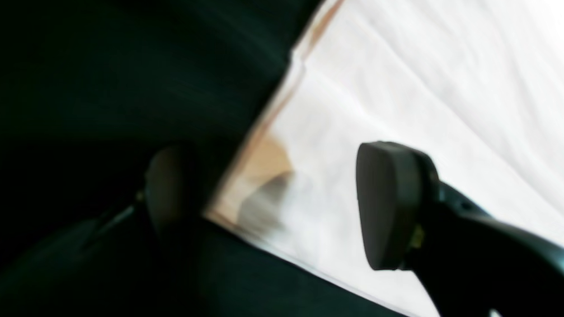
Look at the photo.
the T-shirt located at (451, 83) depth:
0.20 meters.
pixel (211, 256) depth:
0.11 meters.
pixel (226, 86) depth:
0.12 meters.
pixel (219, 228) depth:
0.11 meters.
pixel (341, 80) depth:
0.16 meters.
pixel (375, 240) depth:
0.09 meters.
